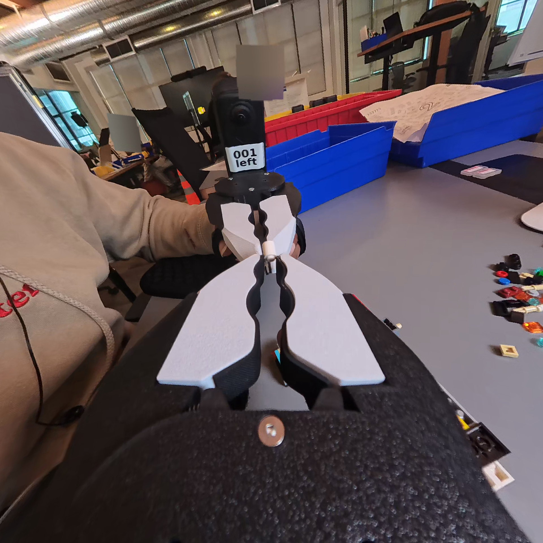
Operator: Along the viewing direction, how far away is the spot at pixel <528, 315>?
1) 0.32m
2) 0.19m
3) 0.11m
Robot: 2) 0.19m
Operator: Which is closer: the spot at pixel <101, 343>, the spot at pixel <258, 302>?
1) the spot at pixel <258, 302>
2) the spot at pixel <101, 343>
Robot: 1) the spot at pixel <258, 302>
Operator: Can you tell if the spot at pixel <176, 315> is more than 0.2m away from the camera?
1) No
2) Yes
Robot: 1) No
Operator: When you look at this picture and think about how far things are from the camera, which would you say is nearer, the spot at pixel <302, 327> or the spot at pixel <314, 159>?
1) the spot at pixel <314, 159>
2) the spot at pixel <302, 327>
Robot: 2) the spot at pixel <302, 327>
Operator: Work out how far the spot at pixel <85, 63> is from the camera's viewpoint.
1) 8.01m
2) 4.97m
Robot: 2) 4.97m
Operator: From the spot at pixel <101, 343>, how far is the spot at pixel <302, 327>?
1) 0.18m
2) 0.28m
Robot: 2) 0.28m
